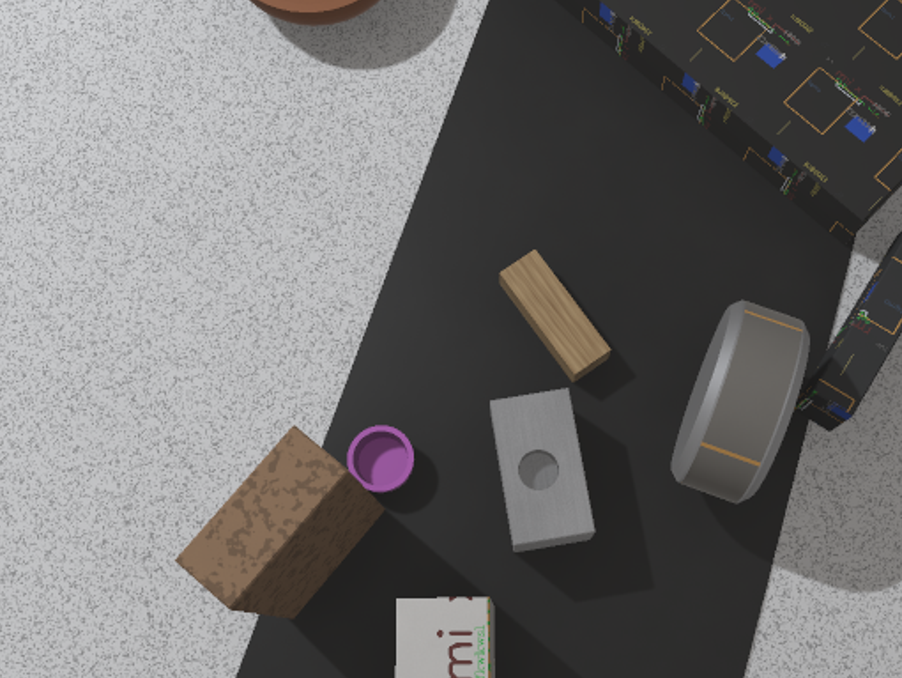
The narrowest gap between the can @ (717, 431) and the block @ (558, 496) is 4 centimeters.
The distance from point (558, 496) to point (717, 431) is 8 centimeters.
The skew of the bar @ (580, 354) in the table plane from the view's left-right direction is 56°.
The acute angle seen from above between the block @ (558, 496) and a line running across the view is 81°.
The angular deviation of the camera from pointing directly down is 16°.
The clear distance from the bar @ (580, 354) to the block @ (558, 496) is 1 centimeter.
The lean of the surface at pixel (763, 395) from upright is 82°.
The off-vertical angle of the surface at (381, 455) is 90°.
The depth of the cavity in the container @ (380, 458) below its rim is 1 centimeter.
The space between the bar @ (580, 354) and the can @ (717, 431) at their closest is 4 centimeters.
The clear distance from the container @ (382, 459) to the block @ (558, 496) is 4 centimeters.
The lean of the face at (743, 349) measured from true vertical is 76°.
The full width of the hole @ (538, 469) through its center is 2 centimeters.
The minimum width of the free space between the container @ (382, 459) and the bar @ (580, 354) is 8 centimeters.
